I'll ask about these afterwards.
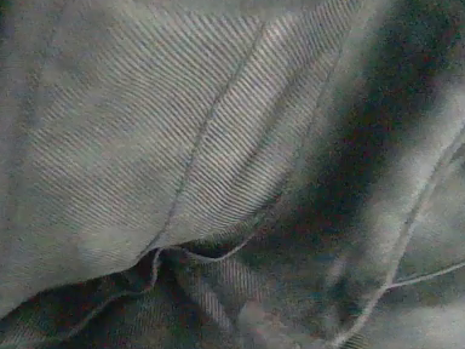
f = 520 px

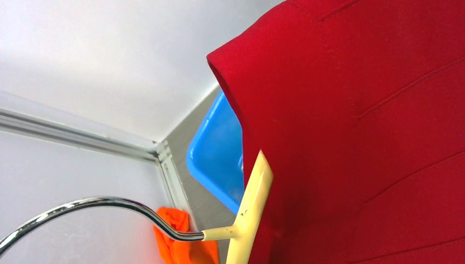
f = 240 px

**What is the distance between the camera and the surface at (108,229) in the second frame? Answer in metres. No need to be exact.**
0.41 m.

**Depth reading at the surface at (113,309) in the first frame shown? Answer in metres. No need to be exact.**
0.15 m.

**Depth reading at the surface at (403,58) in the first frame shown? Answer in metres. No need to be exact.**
0.14 m.

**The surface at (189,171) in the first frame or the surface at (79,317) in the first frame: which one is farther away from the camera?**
The surface at (79,317) in the first frame.

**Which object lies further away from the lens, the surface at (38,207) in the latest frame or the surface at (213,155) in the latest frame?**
The surface at (213,155) in the latest frame.

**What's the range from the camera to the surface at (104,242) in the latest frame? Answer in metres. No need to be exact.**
0.39 m.

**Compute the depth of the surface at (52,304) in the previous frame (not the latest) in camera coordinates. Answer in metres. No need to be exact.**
0.14 m.

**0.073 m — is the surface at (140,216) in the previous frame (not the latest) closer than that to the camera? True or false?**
False.

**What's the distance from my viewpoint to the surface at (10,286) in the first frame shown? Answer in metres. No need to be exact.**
0.12 m.

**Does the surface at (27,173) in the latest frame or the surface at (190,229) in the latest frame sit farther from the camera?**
The surface at (190,229) in the latest frame.

